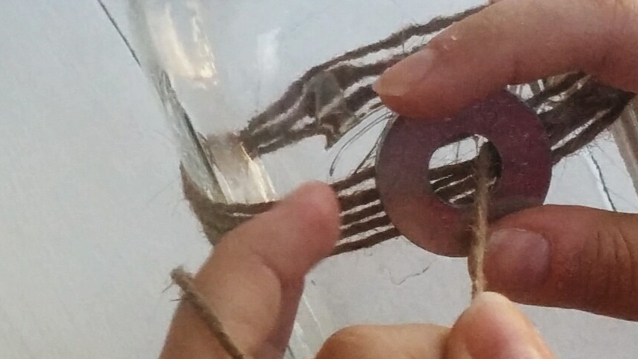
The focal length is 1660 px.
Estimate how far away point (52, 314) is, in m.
0.39
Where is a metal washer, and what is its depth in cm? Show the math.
Position in the image: (439, 133)
Edges: (384, 206), (546, 132)
Span in the image = √((546 − 384)² + (206 − 132)²) = 178 px
Physical span ≈ 3.3 cm
Distance from the camera = focal length × physical span ÷ span in the image = 1660 × 3.3 ÷ 178 = 30.8 cm
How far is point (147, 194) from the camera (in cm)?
40.8
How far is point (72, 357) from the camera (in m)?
0.38
